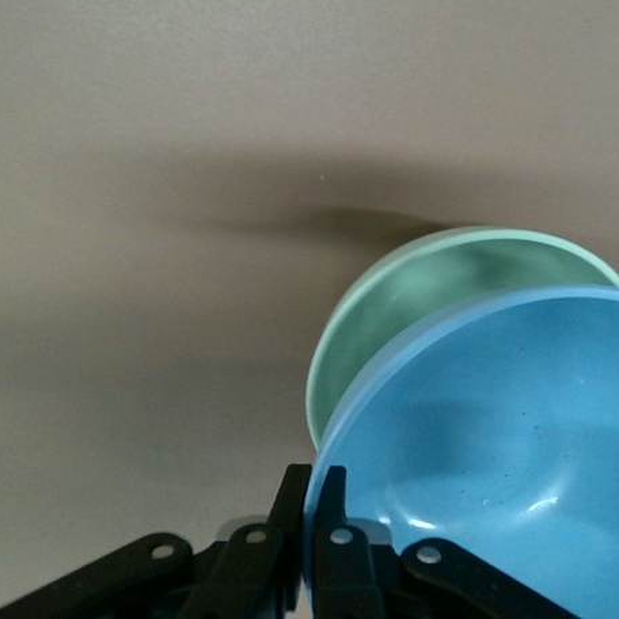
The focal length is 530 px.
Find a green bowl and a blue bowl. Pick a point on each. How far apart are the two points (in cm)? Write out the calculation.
Green bowl: pixel (436, 276), depth ≈ 21.8 cm
Blue bowl: pixel (559, 458), depth ≈ 19.1 cm
Difference in the image plane ≈ 7.9 cm
Depth difference = 21.8 - 19.1 = 2.7 cm
Straight-line distance = √(difference in the image plane² + depth difference²) = √(7.9² + 2.7²) = 8.3 cm
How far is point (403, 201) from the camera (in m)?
0.224
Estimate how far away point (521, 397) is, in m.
0.188
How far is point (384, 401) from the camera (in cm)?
18.3
